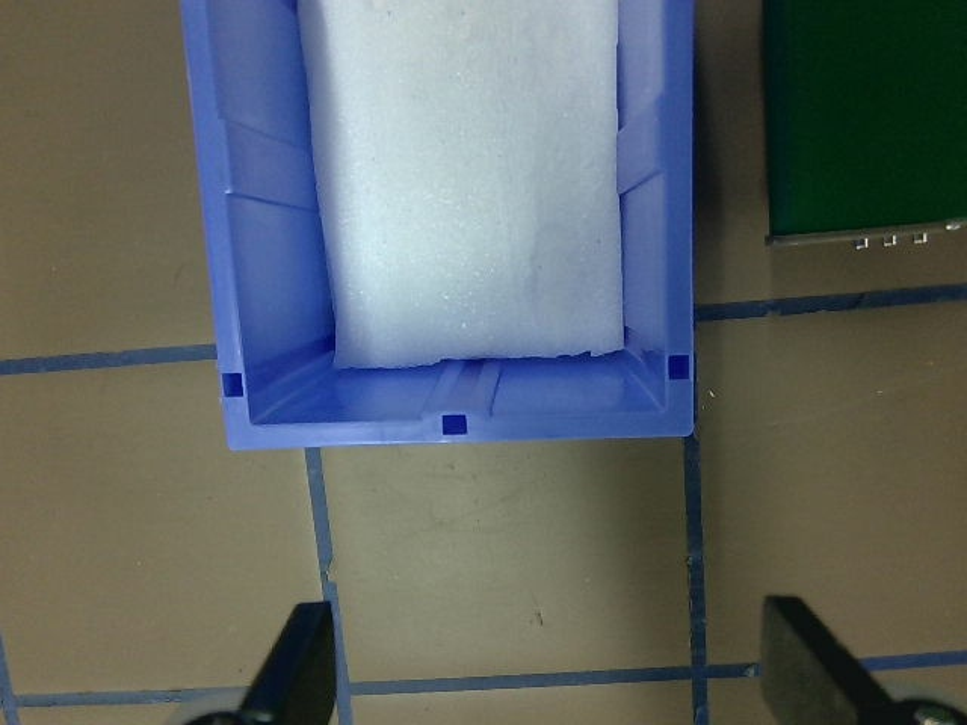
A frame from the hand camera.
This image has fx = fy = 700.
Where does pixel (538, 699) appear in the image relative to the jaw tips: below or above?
Below.
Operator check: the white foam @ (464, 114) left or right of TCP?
Left.
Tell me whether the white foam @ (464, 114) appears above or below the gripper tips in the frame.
Above.
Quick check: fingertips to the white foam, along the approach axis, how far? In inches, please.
9.4 in.
